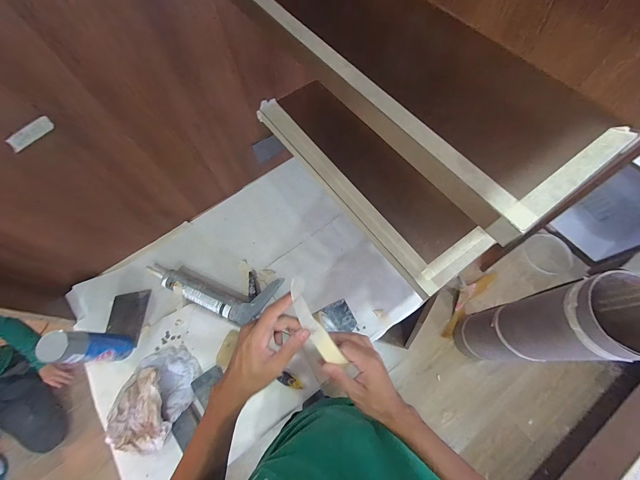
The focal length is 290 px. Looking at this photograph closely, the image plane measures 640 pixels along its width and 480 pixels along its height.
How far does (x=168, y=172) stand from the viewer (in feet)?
2.564

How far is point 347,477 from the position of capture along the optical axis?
32.1cm

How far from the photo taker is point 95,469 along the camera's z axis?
1.464 m

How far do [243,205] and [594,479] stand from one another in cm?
152.4

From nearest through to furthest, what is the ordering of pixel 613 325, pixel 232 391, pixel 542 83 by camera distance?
pixel 232 391, pixel 542 83, pixel 613 325

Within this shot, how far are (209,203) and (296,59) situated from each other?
19.49 inches

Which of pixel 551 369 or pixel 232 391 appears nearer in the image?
pixel 232 391

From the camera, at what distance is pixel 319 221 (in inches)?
34.45

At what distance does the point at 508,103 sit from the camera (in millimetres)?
473

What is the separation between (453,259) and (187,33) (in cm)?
67.1

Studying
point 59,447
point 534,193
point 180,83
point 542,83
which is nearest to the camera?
point 534,193

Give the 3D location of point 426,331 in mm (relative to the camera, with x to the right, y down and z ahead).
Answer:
(559, 479, 1490)

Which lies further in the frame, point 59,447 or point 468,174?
point 59,447

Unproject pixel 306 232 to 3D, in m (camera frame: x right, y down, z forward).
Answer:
(-0.041, -0.024, 0.876)

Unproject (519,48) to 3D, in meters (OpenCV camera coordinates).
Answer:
(0.256, -0.245, 0.364)

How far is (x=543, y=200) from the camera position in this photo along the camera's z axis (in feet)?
0.935

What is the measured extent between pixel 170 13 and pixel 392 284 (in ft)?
2.452

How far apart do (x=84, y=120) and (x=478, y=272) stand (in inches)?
68.63

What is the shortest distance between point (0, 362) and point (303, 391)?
5.356 feet

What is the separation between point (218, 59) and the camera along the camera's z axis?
0.602m

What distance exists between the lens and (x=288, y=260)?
0.846 meters

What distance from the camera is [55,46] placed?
1.489ft

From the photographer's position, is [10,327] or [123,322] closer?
[123,322]
